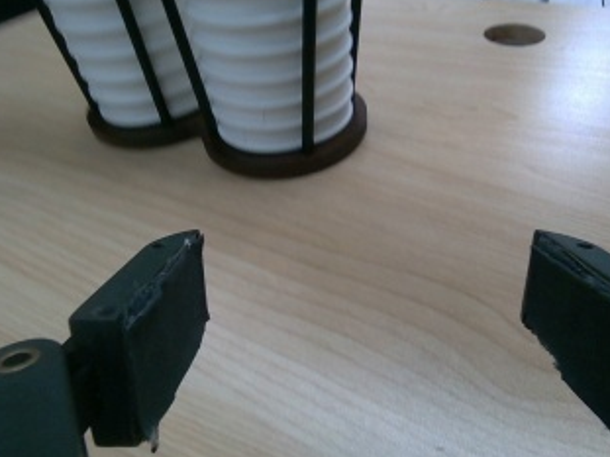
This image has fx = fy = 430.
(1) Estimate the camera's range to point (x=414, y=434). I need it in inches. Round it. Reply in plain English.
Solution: 6in, roughly.
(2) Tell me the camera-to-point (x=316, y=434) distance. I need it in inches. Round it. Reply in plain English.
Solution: That's 6in.
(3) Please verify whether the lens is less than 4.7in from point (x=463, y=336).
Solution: No
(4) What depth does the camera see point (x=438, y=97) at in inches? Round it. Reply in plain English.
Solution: Looks like 12in.
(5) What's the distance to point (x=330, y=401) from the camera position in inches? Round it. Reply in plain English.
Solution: It's roughly 6in from the lens.
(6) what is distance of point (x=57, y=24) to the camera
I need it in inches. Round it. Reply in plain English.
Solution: That's 10in.
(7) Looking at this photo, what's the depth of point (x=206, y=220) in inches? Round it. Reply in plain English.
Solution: 9in.
